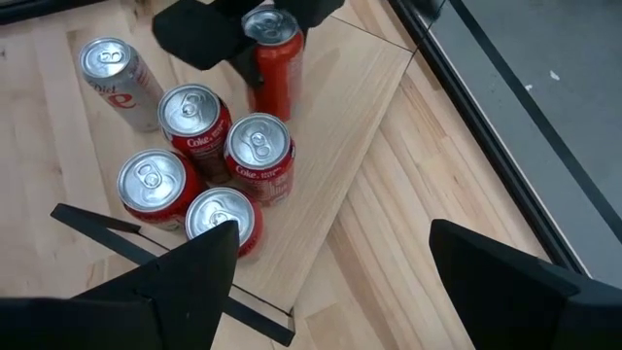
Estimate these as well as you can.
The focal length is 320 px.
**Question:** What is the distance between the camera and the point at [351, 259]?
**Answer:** 41.6 centimetres

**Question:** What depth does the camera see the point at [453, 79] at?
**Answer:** 50.0 centimetres

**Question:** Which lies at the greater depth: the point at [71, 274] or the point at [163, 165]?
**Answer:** the point at [71, 274]

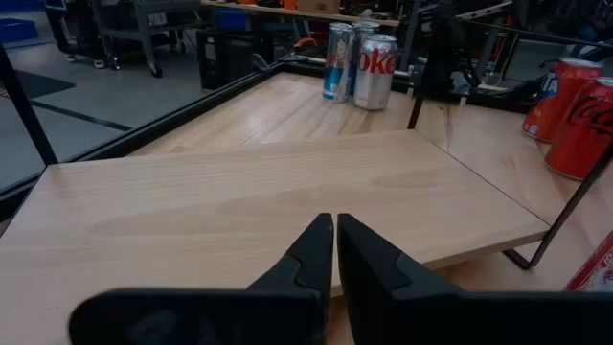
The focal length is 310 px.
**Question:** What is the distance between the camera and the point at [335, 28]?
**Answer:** 55.3 centimetres

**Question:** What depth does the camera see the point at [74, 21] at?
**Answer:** 319.9 centimetres

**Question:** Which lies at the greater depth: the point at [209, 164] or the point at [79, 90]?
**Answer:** the point at [79, 90]

